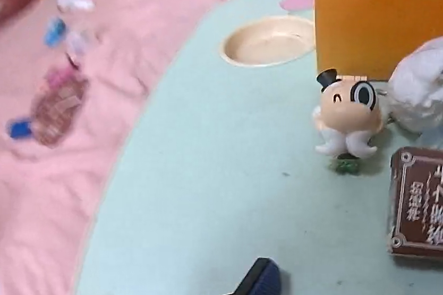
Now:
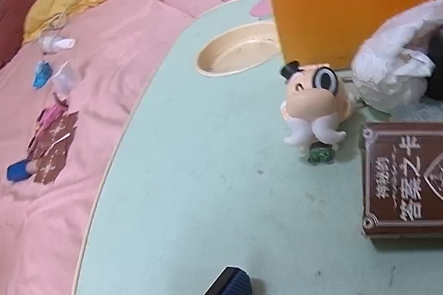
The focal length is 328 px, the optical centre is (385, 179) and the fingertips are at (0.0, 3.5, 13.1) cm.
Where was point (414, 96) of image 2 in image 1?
out of view
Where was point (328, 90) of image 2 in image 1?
[366, 105]
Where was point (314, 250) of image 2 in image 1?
[337, 259]
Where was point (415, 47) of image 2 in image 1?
out of view
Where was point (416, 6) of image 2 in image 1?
out of view
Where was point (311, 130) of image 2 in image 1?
[344, 142]
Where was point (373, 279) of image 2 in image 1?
[391, 294]
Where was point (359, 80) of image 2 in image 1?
[395, 99]
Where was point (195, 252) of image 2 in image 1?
[214, 246]
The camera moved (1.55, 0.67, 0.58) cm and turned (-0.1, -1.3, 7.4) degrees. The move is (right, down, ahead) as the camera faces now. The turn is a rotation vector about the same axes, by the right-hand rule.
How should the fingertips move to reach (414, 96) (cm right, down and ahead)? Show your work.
Same point in image 1: out of view, so can't triangulate
Depth ≈ 15.5 cm
Right of the camera = (x - centre x) × depth / focal length = (414 - 385) × 15.5 / 328 = 1.4 cm
Down from the camera = (y - centre y) × depth / focal length = (96 - 179) × 15.5 / 328 = -3.9 cm
From the fingertips = (right, down, depth) - fingertips = (1.4, -3.9, 15.5) - (0.0, 3.5, 13.1) = (1.4, -7.4, 2.4) cm
Would the fingertips close on that exact spot? no
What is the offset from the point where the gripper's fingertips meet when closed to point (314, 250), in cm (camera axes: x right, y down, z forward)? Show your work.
Same point in image 1: (337, 259)
Lens distortion: small
Corrected for the turn = (337, 259) rotated by (0.1, 1.3, -7.4) degrees = (355, 263)
Disparity in x = 355 - 314 = 41 px
Pixels from centre = 355 - 385 = -30 px
Depth = (focal length × move right - pixels from centre × move ahead) / disparity = (328 × 1.55 - (-30) × 0.58) / 41 = (508.4 - (-17.4)) / 41 = 525.8 / 41 = 12.8 cm
Right of the camera ≈ -2.9 cm
Down from the camera ≈ 2.9 cm
From the fingertips = (right, down, depth) - fingertips = (-2.9, 2.9, 12.8) - (0.0, 3.5, 13.1) = (-2.9, -0.6, -0.3) cm
Would the fingertips close on that exact spot? maybe
